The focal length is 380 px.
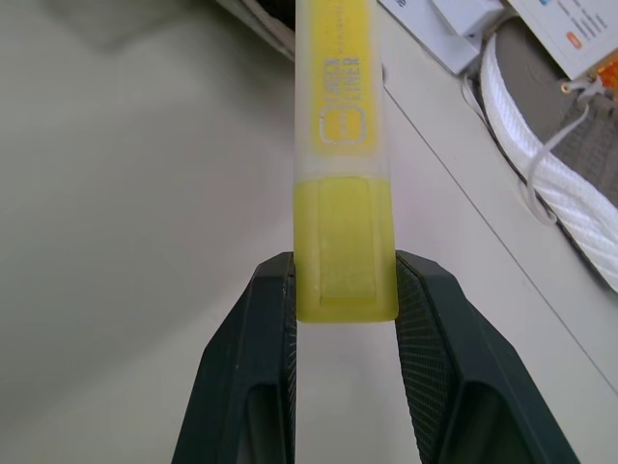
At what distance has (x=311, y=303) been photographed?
88 millimetres

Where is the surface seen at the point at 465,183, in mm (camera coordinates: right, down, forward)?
(119, -36, 279)

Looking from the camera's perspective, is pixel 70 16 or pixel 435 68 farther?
pixel 435 68

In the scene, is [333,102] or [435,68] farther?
[435,68]

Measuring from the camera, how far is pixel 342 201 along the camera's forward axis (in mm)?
94

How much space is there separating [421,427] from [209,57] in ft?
0.561

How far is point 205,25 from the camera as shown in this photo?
0.599 feet

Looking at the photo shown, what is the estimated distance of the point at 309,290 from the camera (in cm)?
8.9

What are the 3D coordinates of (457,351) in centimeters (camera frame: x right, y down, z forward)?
(2.4, 1.9, 6.1)

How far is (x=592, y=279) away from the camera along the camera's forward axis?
34.2 centimetres

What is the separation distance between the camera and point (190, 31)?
17.6cm

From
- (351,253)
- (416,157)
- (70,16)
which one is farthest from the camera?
(416,157)

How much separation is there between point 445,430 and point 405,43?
32.4 centimetres

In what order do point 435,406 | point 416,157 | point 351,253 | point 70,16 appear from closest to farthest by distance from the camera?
point 435,406 → point 351,253 → point 70,16 → point 416,157

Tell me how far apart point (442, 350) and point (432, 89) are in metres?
0.295

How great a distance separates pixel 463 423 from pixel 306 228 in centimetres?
5.2

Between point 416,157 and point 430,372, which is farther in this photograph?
point 416,157

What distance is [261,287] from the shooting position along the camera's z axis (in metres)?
0.074

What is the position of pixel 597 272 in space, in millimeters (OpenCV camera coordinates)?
(276, 38, 355)

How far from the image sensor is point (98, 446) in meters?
0.097

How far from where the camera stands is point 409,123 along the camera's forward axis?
0.881ft

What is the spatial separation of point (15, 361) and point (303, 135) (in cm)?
9.3

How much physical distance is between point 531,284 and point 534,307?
0.019m
